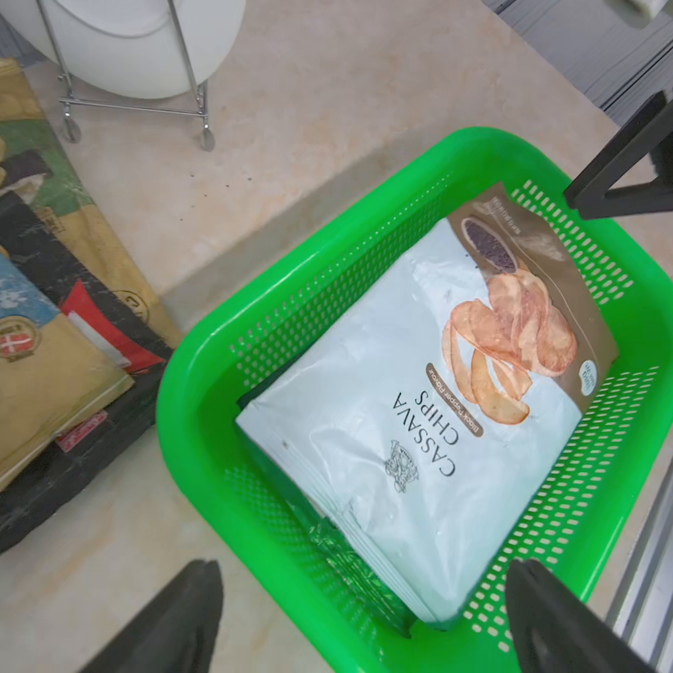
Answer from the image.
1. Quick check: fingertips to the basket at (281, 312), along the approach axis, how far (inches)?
6.7
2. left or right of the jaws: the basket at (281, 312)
left
